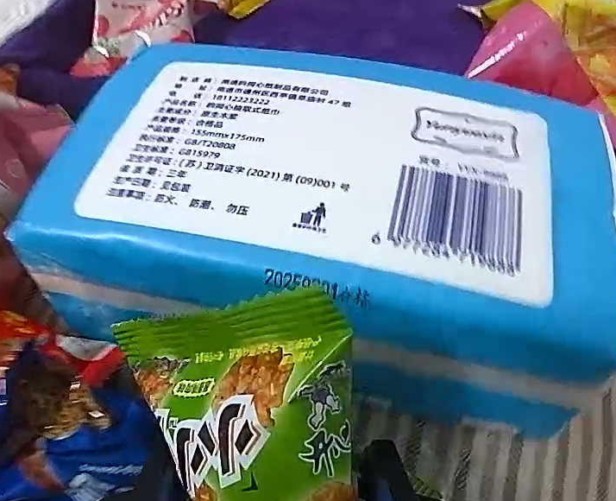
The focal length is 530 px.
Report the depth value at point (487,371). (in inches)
The camera is 4.6 inches from point (487,371).

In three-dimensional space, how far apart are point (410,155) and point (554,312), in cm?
Somewhere around 5.0 centimeters.

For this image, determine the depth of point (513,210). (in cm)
Its depth is about 11.7 centimeters.

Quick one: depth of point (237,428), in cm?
9.2 centimeters.

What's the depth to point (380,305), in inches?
That's 4.3 inches.

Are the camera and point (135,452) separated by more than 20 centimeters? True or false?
False.

